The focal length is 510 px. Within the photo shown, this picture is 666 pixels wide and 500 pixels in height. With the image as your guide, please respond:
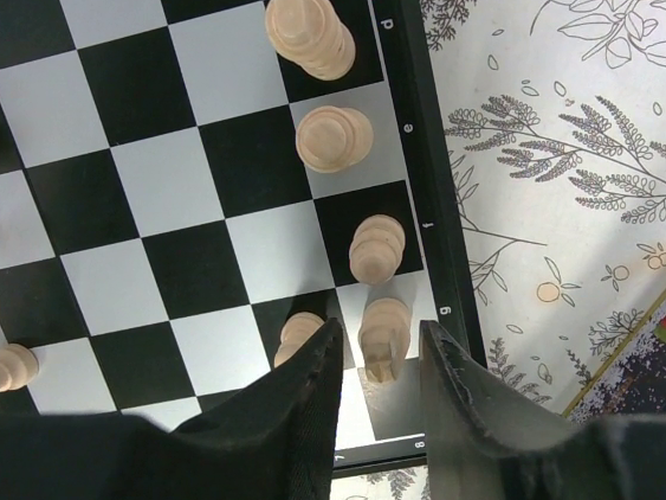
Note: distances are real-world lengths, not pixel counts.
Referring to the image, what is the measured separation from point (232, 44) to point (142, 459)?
154 mm

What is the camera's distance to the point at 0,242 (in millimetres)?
194

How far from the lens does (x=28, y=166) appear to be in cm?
18.6

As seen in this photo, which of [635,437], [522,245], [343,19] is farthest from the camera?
[522,245]

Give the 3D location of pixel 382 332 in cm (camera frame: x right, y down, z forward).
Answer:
(1.6, 2.5, 15.6)

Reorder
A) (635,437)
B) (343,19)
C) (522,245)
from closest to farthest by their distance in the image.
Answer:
(635,437) → (343,19) → (522,245)

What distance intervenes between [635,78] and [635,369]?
101 millimetres

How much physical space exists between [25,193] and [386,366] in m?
0.139

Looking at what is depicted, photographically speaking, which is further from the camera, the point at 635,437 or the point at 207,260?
the point at 207,260

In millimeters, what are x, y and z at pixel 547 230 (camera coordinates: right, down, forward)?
(79, -7, 181)

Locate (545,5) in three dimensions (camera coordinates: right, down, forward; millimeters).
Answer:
(71, -81, 165)

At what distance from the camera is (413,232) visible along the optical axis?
0.172 meters

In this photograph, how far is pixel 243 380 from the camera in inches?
7.66

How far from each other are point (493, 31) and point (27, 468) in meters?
0.177

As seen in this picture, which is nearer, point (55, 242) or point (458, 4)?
point (458, 4)

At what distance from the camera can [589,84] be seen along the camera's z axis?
0.168 metres

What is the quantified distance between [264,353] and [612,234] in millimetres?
135

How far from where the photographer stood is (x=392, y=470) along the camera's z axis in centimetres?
21.4

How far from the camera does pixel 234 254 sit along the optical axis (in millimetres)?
183

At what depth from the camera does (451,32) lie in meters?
0.171

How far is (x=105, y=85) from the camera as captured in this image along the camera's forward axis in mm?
176

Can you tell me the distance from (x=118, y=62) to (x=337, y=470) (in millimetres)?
164

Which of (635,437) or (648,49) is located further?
(648,49)
